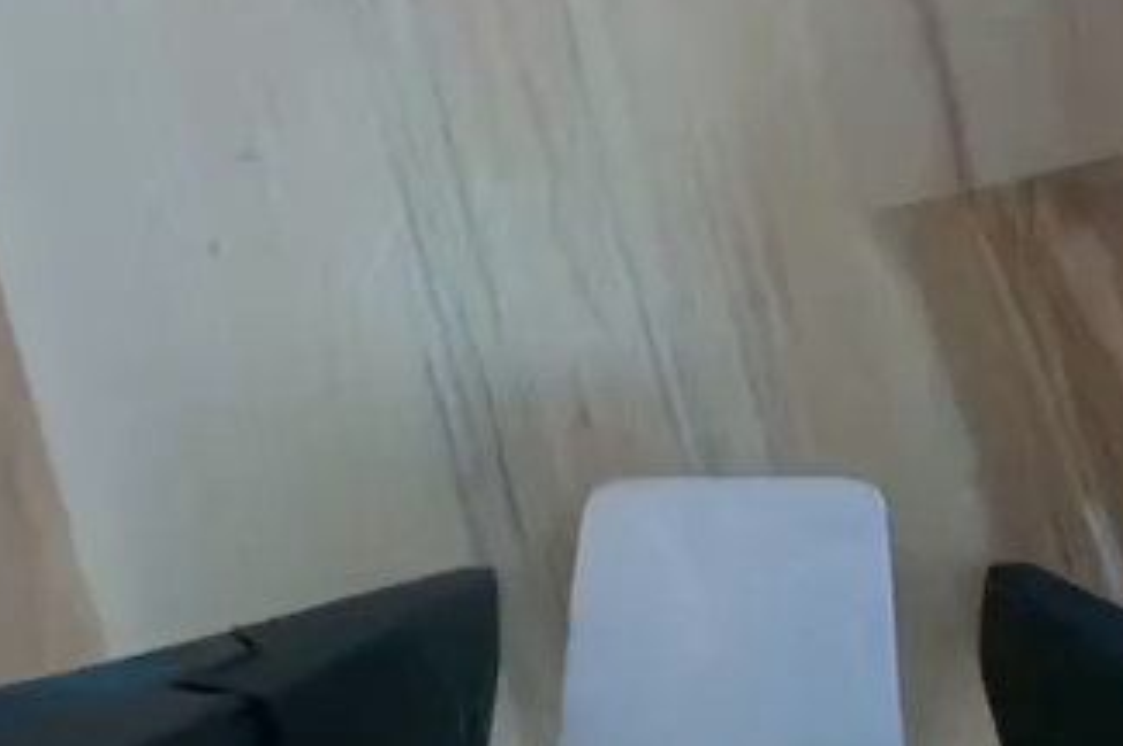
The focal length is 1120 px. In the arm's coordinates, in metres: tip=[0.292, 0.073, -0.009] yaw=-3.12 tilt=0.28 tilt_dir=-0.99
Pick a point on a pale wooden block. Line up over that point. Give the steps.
Pale wooden block: pixel (730, 699)
Spot straight below the gripper: (736, 621)
Gap right in the picture ≈ 0.000 m
Gap up in the picture ≈ -0.002 m
Picture right, in the arm's axes = (cos(yaw), sin(yaw)) = (cos(-3.12), sin(-3.12)) = (-1.000, -0.022)
Picture up, in the arm's axes = (-sin(yaw), cos(yaw)) = (0.022, -1.000)
Move = gap right · picture right + gap up · picture up = 0.000 · (-1.000, -0.022) + (-0.002) · (0.022, -1.000) = (0.000, 0.002) m
Goal = tip + move = (0.292, 0.073) + (0.000, 0.002) = (0.292, 0.075) m
Distance to move = √(0.000² + 0.002²) = 0.002 m
Lined up to begin with (within 0.02 m)? 0.002 < 0.02, so yes
